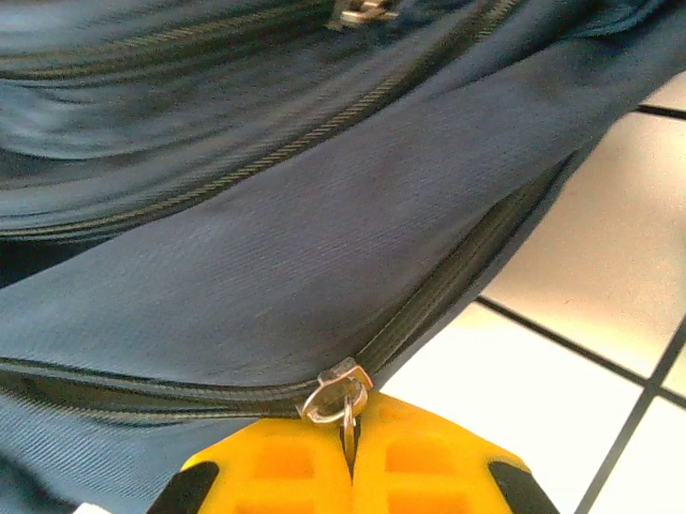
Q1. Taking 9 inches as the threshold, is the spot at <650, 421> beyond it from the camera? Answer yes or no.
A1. no

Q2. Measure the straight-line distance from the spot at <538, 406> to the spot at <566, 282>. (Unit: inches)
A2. 2.0

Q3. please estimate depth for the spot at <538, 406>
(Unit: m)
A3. 0.164

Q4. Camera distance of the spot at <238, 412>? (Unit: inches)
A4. 3.4

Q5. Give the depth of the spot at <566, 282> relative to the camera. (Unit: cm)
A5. 17.1

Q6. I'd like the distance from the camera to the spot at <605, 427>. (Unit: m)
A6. 0.151

